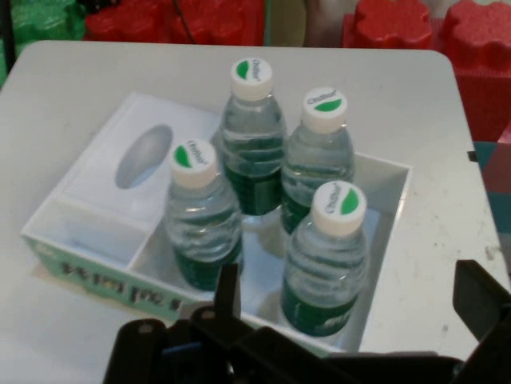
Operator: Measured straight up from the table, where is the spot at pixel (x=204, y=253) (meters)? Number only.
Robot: 0.108
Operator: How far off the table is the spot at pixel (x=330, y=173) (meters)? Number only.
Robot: 0.136
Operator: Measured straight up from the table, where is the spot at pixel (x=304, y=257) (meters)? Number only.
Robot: 0.140
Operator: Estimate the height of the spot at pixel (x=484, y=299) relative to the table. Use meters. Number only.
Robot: 0.291
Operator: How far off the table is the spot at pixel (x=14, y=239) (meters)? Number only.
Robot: 0.000
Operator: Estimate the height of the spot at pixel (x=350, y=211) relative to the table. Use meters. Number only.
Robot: 0.191
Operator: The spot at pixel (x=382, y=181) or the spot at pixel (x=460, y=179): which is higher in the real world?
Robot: spot at pixel (x=382, y=181)
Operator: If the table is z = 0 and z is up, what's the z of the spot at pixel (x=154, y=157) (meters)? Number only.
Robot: 0.031
